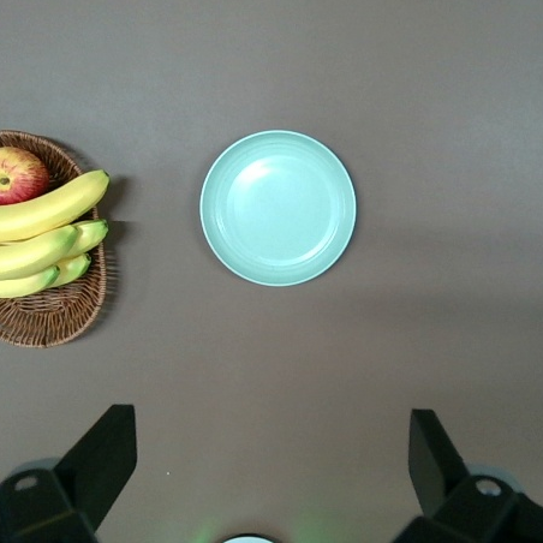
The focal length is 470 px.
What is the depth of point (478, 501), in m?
0.100
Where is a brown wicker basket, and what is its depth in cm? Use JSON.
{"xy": [49, 317], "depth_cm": 63.2}
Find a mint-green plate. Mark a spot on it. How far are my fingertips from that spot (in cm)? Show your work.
Where the fingertips would meet: pixel (273, 435), depth ≈ 16.4 cm
Mint-green plate: pixel (279, 194), depth ≈ 61.1 cm
Ahead = object depth - fingertip depth = 61.1 - 16.4 = 44.7 cm
Right of the fingertips ≈ -2.1 cm
Down from the fingertips ≈ -14.8 cm
Distance = √(ahead² + right² + down²) = √(44.7² + (-2.1)² + (-14.8)²) = 47.1 cm
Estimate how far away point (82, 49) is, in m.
0.577
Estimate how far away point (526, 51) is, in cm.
58.7
